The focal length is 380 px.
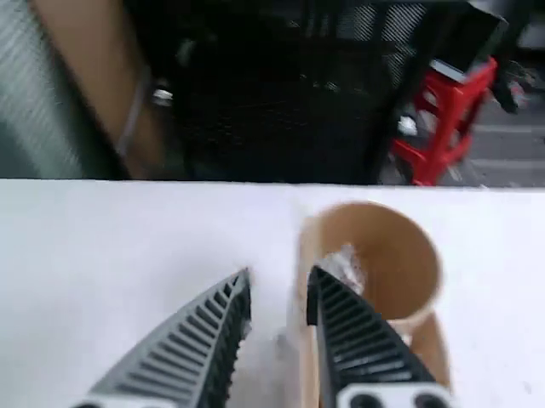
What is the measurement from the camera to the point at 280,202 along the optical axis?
474mm

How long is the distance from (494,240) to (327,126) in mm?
410

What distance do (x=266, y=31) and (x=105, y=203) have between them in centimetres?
36.0

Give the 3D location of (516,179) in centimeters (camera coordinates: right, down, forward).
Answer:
(106.1, -11.0, 168.0)

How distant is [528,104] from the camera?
2.06 m

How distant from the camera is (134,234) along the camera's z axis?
0.43 metres

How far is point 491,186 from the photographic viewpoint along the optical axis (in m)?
1.64

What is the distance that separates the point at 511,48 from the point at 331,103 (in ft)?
5.82

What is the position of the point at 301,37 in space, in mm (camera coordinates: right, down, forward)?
(46, -267, 616)

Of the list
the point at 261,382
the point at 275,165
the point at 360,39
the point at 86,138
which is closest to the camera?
the point at 261,382

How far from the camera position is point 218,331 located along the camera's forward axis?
0.325ft

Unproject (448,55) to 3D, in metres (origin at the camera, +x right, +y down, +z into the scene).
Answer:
(0.638, -0.542, 1.401)

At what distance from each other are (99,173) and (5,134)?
374 mm

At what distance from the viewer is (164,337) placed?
0.310 feet

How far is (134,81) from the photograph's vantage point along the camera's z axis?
1370mm

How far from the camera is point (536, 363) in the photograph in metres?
0.36

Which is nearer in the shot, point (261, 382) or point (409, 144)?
point (261, 382)

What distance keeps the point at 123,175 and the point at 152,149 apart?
214 mm

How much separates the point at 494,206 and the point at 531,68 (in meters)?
2.38

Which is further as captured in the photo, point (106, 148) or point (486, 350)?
point (106, 148)

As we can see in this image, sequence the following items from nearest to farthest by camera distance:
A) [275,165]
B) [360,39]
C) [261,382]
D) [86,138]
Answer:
[261,382], [360,39], [275,165], [86,138]

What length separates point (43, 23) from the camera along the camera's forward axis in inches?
35.76
